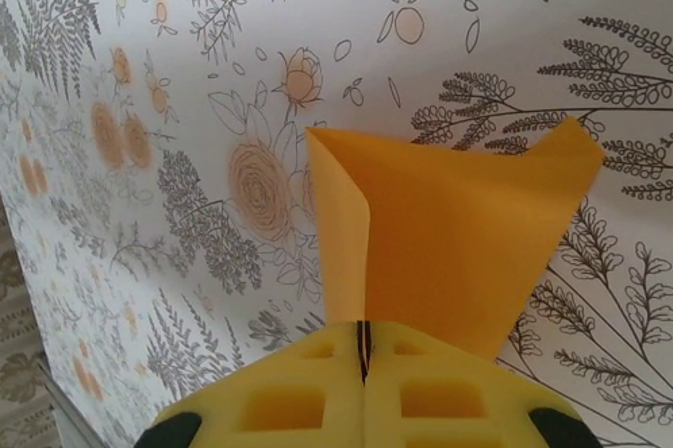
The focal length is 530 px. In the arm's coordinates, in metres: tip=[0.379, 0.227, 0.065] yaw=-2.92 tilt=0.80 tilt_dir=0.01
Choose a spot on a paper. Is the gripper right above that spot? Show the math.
Paper: pixel (438, 236)
Where the gripper would land: (507, 252)
Offset right in the image ≈ -0.019 m
Offset up in the image ≈ -0.001 m
Image right, in the arm's axes = (cos(yaw), sin(yaw)) = (cos(-2.92), sin(-2.92)) = (-0.976, -0.220)
Image up, in the arm's axes = (-sin(yaw), cos(yaw)) = (0.220, -0.976)
Move = offset right × image right + offset up × image up = -0.019 × (-0.976, -0.220) + (-0.001) × (0.220, -0.976) = (0.018, 0.005) m
Goal = tip + move = (0.379, 0.227) + (0.018, 0.005) = (0.397, 0.232) m
Length of the move = √(0.018² + 0.005²) = 0.019 m
Lined up (within 0.02 m)? 0.019 < 0.02, so yes
